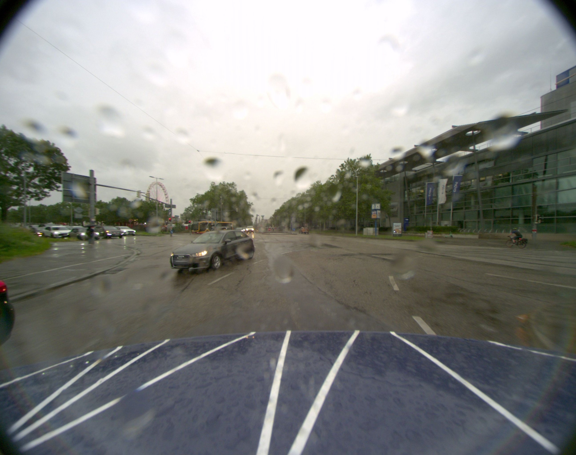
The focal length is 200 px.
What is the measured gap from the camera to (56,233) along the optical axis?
25.1m

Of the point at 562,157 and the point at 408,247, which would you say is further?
the point at 562,157

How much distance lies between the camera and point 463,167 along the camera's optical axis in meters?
43.3

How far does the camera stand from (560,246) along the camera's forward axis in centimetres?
2147

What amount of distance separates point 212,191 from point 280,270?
60.0 metres

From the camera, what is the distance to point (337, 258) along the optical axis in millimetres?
9623

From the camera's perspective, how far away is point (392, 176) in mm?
68599

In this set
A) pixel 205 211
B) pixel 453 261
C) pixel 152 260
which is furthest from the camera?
pixel 205 211

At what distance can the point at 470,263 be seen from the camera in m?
8.79

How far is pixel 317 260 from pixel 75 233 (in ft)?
96.9

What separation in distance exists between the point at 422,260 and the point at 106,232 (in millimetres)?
33934

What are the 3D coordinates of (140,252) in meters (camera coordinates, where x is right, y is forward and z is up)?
(-9.92, 13.48, -1.51)

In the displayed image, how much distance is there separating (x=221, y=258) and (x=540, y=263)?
13.9 m

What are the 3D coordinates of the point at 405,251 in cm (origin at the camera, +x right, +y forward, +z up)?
(734, 1279, -135)

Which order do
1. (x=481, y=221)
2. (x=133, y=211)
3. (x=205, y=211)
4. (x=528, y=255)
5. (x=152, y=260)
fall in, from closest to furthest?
1. (x=152, y=260)
2. (x=528, y=255)
3. (x=481, y=221)
4. (x=133, y=211)
5. (x=205, y=211)

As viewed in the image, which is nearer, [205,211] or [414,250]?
[414,250]

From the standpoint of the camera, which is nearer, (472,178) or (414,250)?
(414,250)

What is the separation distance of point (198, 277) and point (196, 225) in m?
48.1

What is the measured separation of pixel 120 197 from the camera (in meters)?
56.3

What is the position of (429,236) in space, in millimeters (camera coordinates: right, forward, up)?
(18163, 26137, -900)

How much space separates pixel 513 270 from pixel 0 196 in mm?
43578

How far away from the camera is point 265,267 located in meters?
8.18

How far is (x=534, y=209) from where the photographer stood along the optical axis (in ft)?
69.9
